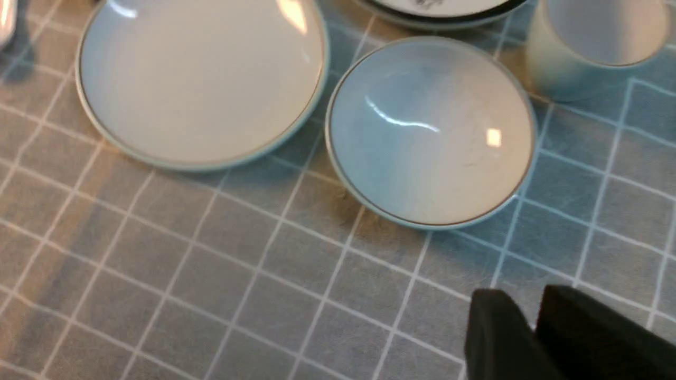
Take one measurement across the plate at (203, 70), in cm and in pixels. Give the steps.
Physical size ≈ 17.3 cm
Edge pixels: (77, 85), (324, 85)
Apparent size = 324 - 77 = 247 px
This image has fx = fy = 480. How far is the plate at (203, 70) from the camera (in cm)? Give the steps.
Depth = focal length × physical size / apparent size = 480 × 17.3 / 247 = 33.6 cm
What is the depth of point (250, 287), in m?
0.316
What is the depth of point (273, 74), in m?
0.348
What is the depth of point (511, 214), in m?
0.326
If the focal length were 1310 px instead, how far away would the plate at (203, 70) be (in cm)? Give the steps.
Depth = focal length × physical size / apparent size = 1310 × 17.3 / 247 = 91.8 cm
